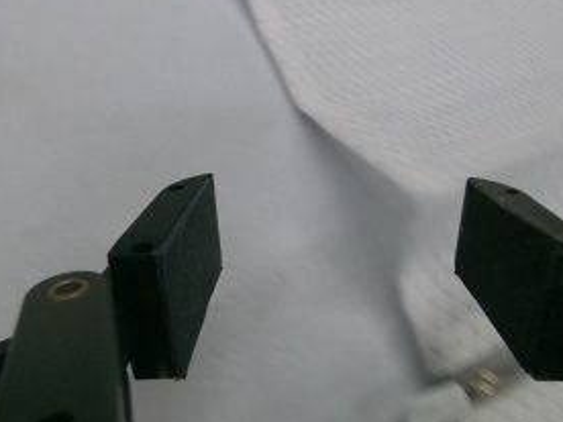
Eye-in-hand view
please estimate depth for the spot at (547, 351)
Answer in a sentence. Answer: The spot at (547, 351) has a depth from the camera of 0.079 m.
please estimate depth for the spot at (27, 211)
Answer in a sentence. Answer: The spot at (27, 211) has a depth from the camera of 0.141 m.
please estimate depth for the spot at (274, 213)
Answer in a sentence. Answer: The spot at (274, 213) has a depth from the camera of 0.156 m.
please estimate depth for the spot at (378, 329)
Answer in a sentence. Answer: The spot at (378, 329) has a depth from the camera of 0.141 m.
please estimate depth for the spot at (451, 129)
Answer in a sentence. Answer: The spot at (451, 129) has a depth from the camera of 0.193 m.
